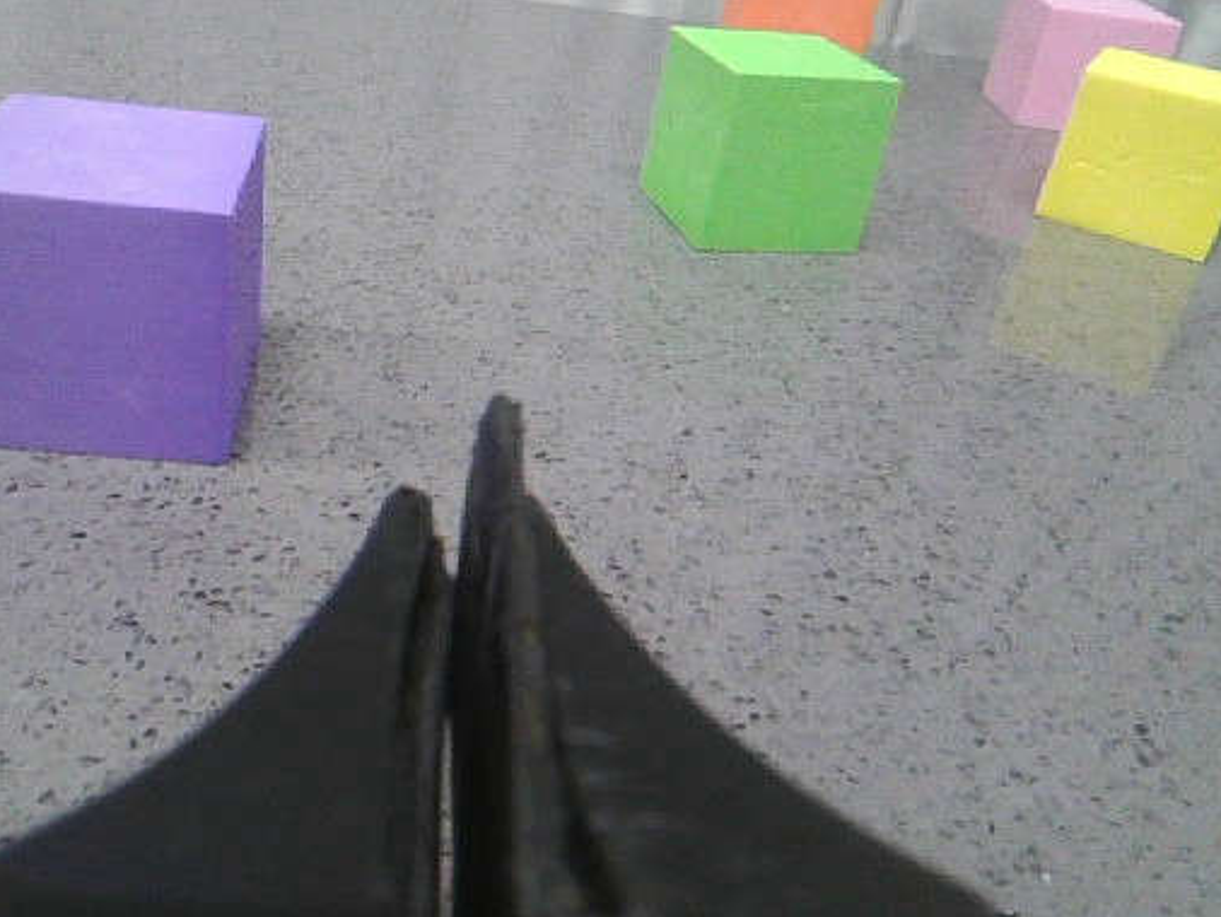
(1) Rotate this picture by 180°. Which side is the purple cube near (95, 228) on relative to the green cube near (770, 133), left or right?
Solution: Right
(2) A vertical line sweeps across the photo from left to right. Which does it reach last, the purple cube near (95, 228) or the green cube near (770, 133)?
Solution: The green cube
